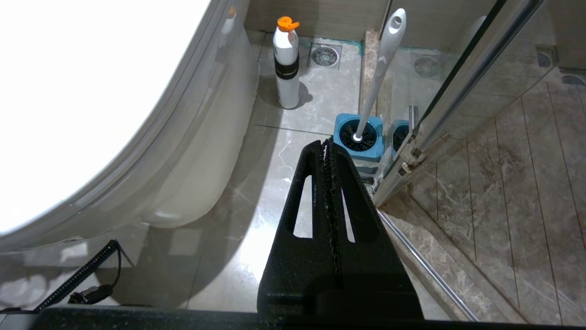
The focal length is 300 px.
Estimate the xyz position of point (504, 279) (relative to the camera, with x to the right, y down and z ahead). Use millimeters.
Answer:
(467, 251, 632)

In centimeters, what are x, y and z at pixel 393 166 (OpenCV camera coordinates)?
(17.4, 0.1, 49.7)

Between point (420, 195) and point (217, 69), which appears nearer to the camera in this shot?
point (217, 69)

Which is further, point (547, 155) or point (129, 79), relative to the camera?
point (547, 155)

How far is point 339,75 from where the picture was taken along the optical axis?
0.877 meters

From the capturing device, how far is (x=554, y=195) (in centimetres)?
70.8

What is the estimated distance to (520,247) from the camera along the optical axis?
2.166 feet

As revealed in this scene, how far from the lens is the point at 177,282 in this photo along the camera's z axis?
65.7 cm

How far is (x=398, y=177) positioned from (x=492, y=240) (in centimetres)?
35.5

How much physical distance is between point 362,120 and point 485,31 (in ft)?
1.004

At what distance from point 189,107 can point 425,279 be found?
0.572m

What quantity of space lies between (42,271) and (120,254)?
0.175 m

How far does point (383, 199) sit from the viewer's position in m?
0.595

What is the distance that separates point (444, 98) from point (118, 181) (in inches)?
15.11

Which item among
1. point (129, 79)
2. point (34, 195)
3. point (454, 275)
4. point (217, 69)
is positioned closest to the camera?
point (34, 195)

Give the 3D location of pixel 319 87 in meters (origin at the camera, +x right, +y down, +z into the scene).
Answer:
(0.081, -0.229, 0.859)

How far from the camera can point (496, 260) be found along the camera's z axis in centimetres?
64.7

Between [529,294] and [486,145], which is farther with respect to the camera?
[486,145]

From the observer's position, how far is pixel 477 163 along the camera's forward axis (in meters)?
0.736

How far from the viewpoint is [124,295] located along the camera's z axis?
0.649m

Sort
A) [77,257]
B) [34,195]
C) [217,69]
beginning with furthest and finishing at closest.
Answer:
[77,257] > [217,69] > [34,195]

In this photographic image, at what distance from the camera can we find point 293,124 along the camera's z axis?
0.810 meters

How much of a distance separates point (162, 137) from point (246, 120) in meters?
0.459
